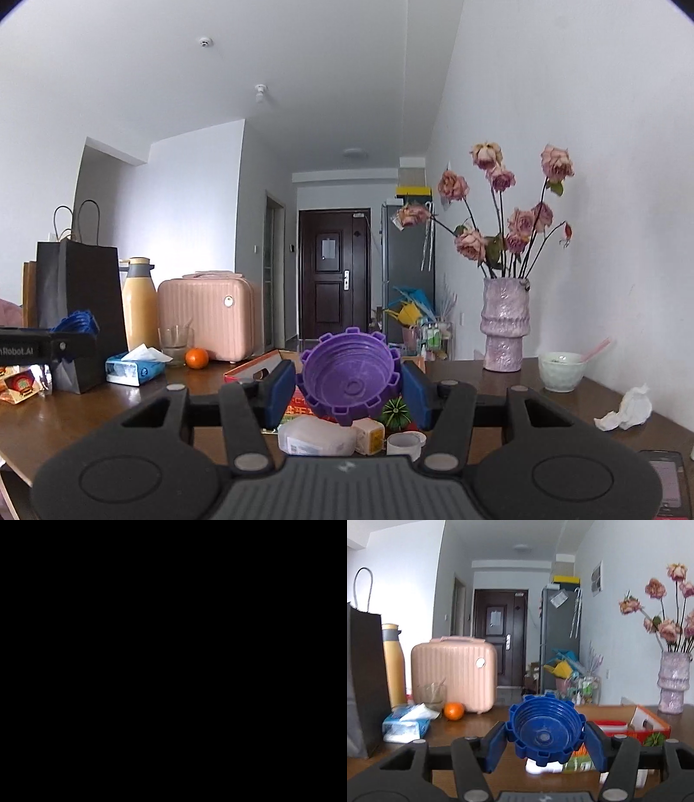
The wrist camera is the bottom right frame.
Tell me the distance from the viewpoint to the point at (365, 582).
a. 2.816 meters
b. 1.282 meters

a

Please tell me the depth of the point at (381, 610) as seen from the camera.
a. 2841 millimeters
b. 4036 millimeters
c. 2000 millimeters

a

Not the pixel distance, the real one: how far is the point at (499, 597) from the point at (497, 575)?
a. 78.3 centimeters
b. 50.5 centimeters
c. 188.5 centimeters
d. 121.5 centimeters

b

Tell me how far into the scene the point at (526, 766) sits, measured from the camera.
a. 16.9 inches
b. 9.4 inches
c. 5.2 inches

a

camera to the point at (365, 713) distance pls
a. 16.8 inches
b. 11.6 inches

a

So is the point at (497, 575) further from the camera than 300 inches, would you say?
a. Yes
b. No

b

